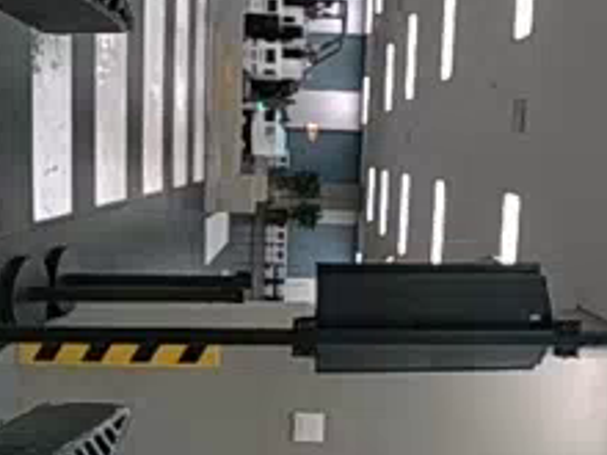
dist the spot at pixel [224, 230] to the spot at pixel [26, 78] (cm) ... 555
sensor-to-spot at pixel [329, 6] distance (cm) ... 990
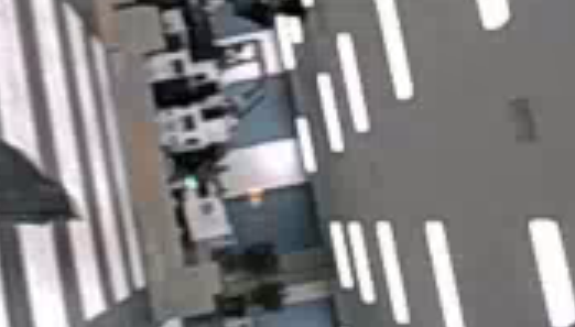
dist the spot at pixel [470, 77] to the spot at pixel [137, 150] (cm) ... 315
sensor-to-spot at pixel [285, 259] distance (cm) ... 1079
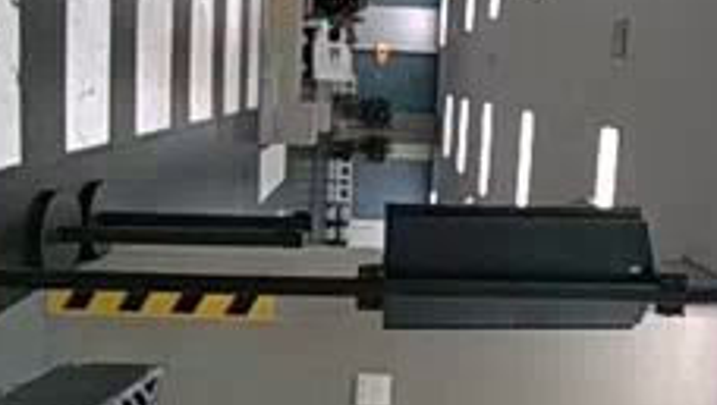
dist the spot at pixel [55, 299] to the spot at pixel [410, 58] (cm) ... 894
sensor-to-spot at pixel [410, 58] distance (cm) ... 1073
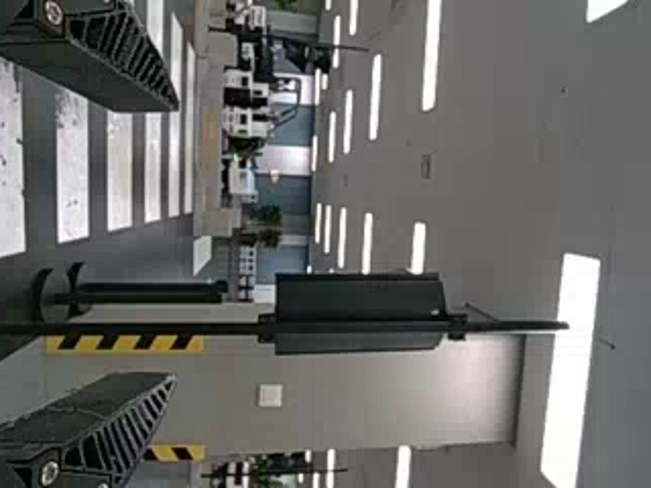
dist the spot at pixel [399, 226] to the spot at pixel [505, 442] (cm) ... 283
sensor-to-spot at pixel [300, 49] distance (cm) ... 736
